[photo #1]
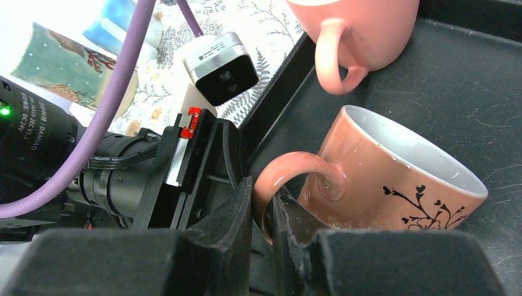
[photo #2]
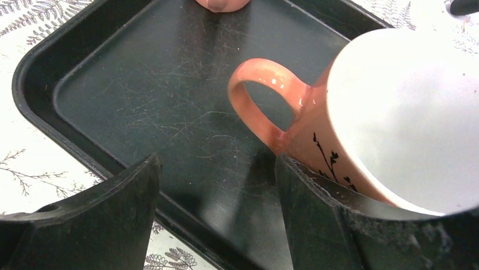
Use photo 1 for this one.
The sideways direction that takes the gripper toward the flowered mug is left.
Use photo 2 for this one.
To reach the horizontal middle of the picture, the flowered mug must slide left.
